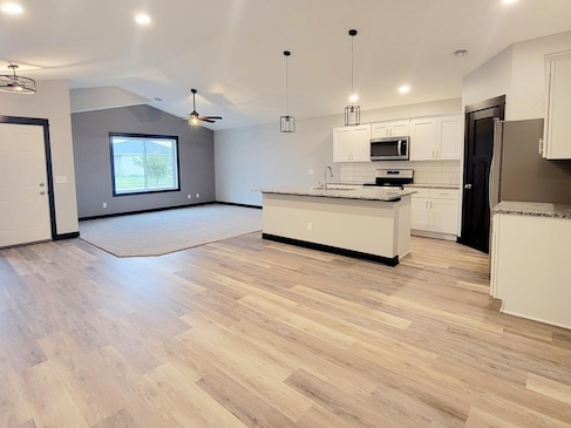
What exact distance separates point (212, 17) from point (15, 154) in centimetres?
417

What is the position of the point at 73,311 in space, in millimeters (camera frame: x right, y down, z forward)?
(-1946, 877, 2929)

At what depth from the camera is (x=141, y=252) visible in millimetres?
4730

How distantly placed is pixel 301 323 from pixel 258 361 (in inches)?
22.9

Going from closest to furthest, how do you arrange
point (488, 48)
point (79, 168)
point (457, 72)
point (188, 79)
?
point (488, 48), point (457, 72), point (188, 79), point (79, 168)

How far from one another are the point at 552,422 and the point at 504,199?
2177 millimetres

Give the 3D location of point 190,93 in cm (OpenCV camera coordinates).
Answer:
(-217, -279, 693)

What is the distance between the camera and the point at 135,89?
7012 mm

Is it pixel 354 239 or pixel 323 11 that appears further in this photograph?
pixel 354 239

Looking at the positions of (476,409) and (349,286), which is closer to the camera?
(476,409)

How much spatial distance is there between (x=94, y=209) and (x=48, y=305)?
5390 millimetres

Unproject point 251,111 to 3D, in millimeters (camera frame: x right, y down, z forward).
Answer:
(-857, -2602, 7675)

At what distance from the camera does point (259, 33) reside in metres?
3.95

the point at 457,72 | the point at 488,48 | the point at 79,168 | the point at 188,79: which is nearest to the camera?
the point at 488,48

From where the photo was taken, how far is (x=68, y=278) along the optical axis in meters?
3.75

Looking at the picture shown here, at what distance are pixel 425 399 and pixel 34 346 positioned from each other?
271 cm

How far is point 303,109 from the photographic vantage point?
7.07 metres

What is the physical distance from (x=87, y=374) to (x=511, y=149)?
4.09 m

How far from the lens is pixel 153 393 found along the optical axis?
1902mm

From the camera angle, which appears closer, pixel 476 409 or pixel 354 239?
pixel 476 409

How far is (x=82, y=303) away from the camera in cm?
310

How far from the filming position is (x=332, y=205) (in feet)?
14.9

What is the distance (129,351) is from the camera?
7.58 feet
